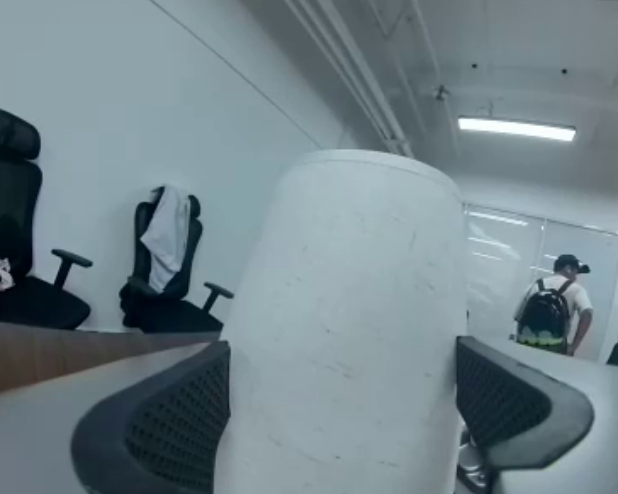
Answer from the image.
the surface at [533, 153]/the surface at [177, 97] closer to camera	The surface at [177, 97].
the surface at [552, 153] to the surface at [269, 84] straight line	3.90 m.
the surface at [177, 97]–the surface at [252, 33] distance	0.87 m.
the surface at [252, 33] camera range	1.68 m.
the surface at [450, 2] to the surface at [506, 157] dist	2.35 m.
